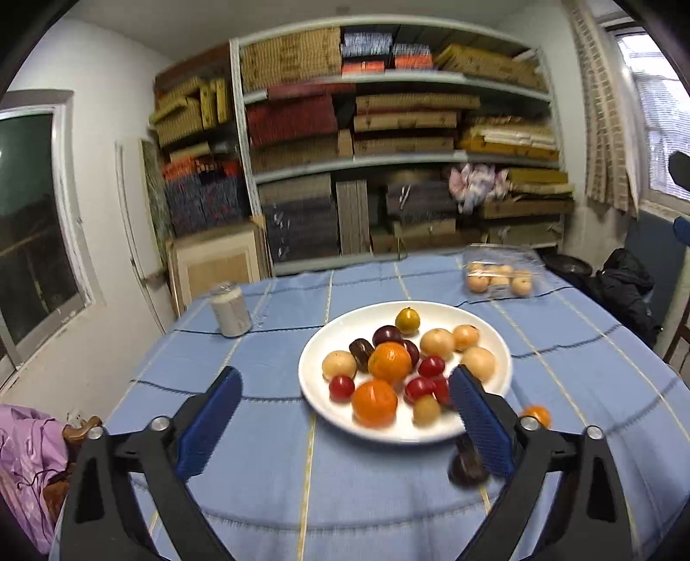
**Figure out whether the spot at (162, 208) or the spot at (486, 274) is nearer the camera.**
spot at (486, 274)

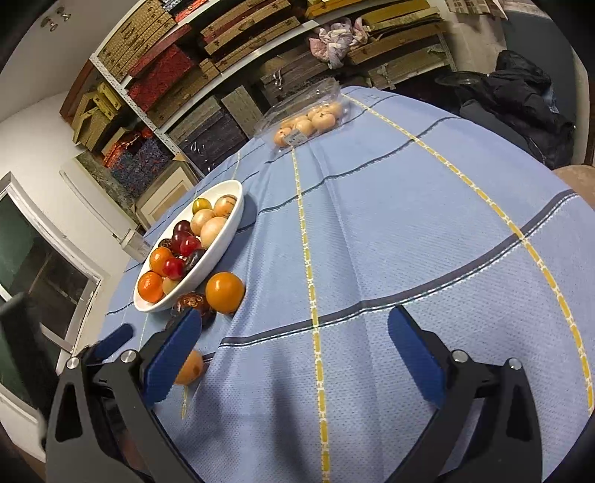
**Figure out whether the spot at (150, 142) or the spot at (421, 254) is nearer the camera.**
spot at (421, 254)

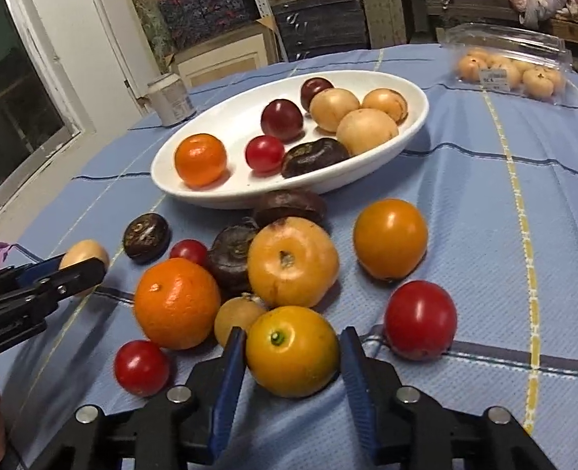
**Figure out whether the spot at (88, 275) or the spot at (308, 101) is nearer the camera.**
spot at (88, 275)

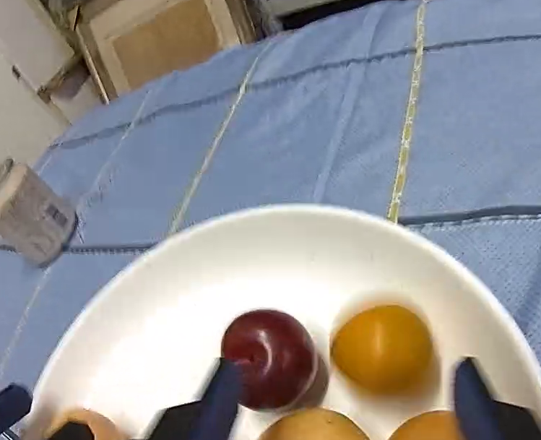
**Figure out whether the spot at (15, 154) or the spot at (91, 329) is nearer the camera.**
spot at (91, 329)

